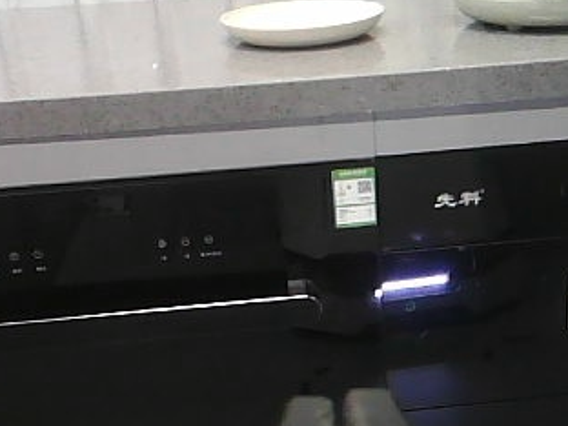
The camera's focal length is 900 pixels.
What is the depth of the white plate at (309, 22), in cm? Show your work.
Real size ≈ 17.0 cm
Opposite edges: (228, 27), (377, 18)
Size in the image = √((377 − 228)² + (27 − 18)²) = 149 px
Distance = focal length × real size ÷ size in the image = 900 × 17.0 ÷ 149 = 102.7 cm
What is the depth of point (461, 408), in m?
1.062
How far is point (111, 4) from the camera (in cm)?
145.0
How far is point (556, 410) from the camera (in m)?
1.094
